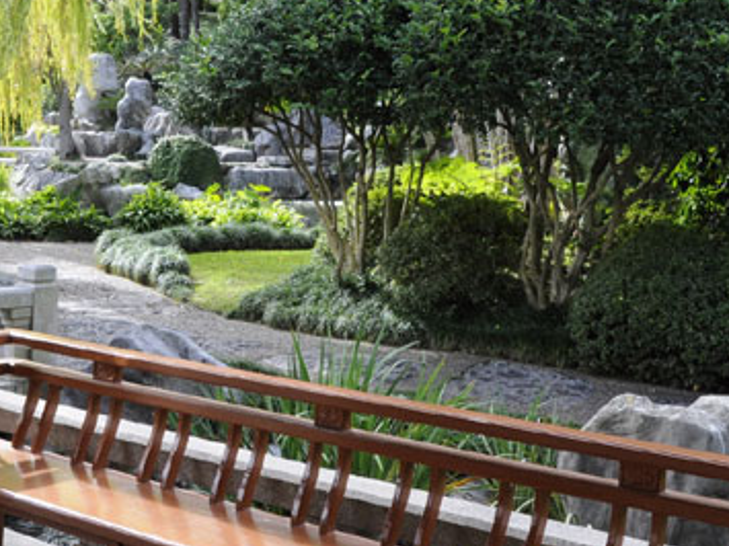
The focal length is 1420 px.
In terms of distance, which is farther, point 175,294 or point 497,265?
point 175,294

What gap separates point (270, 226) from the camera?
13521 millimetres

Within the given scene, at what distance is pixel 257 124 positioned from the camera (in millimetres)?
9831

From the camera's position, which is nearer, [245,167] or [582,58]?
[582,58]

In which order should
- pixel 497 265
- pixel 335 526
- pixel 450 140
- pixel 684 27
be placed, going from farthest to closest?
pixel 450 140
pixel 497 265
pixel 684 27
pixel 335 526

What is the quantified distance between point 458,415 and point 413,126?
5.36m

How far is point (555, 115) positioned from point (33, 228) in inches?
306

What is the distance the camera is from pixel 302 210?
15.5 metres

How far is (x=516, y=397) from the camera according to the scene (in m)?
7.50

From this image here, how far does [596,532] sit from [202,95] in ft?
19.6

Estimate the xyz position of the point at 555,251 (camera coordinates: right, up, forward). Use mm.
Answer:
(1108, 133, 8541)

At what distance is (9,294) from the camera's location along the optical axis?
6866mm

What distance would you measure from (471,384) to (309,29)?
2842 millimetres

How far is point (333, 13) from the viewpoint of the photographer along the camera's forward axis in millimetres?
8743

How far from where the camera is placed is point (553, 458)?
5.69m

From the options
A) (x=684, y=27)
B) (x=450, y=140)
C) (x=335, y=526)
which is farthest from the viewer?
(x=450, y=140)

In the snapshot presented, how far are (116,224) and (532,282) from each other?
6.76 m

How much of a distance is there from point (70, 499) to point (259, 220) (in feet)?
33.3

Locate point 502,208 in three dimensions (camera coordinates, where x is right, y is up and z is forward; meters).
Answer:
(0.85, 0.41, 9.01)

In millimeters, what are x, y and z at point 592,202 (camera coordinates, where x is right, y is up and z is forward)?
(1308, 417, 8442)

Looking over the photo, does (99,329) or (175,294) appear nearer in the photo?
(99,329)

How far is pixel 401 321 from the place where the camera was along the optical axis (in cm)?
877

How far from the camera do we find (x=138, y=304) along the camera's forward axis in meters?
10.4
